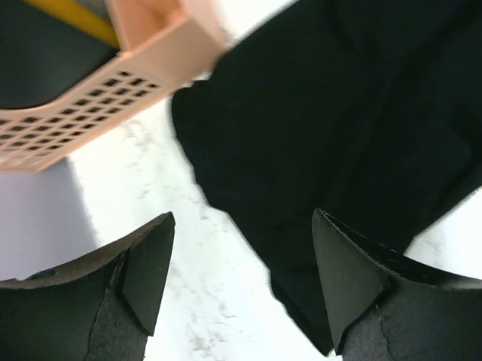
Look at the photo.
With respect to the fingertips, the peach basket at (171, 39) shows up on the left side of the frame.
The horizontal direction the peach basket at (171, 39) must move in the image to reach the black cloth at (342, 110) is right.
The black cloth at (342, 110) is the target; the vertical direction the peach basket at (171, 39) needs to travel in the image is down.
